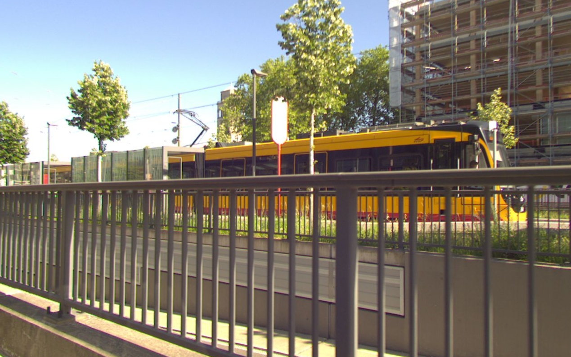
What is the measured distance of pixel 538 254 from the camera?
646cm

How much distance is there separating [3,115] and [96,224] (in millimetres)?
13037

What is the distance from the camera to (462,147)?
13364 millimetres

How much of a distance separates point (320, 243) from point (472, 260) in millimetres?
2789

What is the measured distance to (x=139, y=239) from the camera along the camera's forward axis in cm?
1217

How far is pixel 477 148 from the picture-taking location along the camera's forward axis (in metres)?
12.9

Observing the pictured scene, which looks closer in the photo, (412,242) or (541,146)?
(412,242)

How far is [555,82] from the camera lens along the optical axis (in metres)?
44.5

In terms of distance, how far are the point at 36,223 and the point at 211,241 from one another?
22.3ft

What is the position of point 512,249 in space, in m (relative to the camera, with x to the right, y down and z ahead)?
(3.55, 1.09, 7.22)

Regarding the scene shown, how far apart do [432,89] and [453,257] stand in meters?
42.8

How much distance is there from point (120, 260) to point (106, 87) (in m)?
7.07

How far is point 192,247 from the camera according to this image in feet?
35.5

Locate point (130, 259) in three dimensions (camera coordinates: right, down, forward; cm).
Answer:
(-441, 223, 1251)

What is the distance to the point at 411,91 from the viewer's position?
169ft

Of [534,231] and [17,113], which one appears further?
[17,113]

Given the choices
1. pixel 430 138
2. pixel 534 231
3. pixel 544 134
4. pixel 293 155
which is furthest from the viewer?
pixel 544 134

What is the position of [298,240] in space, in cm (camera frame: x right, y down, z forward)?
(25, 125, 930)

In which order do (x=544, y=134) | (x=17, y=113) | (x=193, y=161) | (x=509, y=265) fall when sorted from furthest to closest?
(x=544, y=134) → (x=17, y=113) → (x=193, y=161) → (x=509, y=265)

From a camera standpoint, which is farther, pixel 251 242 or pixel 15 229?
pixel 251 242

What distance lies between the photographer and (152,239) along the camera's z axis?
39.3ft

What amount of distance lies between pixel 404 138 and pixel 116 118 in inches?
410

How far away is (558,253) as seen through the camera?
6.60m
